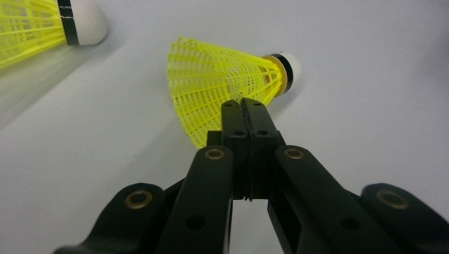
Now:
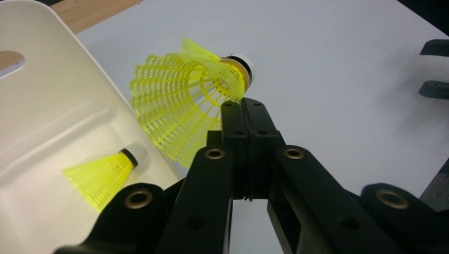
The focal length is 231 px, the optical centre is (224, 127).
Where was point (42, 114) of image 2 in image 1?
out of view
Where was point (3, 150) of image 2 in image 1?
out of view
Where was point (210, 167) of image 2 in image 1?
on the gripper
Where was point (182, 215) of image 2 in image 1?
on the gripper
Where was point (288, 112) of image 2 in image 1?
hidden
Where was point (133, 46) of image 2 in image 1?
out of view
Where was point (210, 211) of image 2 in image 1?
on the gripper
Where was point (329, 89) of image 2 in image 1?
[321, 50]
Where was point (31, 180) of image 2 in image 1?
out of view
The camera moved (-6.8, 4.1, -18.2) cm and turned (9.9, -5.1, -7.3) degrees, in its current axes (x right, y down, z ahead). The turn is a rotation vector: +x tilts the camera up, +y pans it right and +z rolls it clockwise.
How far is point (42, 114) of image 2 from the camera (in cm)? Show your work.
In image 1: out of view, so can't triangulate
Depth ≈ 27.7 cm
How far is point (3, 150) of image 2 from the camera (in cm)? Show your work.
In image 1: out of view, so can't triangulate
Depth ≈ 26.8 cm
